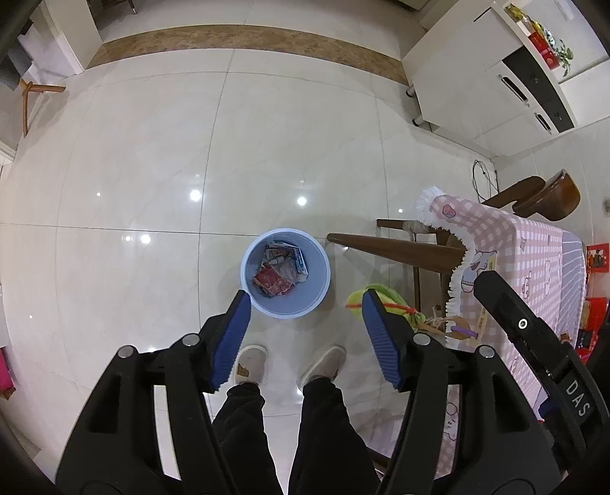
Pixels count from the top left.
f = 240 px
<question>Quick check: how far is the spot at (253, 409) from the spot at (481, 178) (mm)?</question>
<answer>1833 mm.</answer>
<question>Estimate depth: the spot at (481, 178). Report lengths in mm.</question>
<answer>1301 mm.</answer>
<question>What depth does the camera see the spot at (226, 112) at (mm)?</question>
<answer>871 mm.</answer>
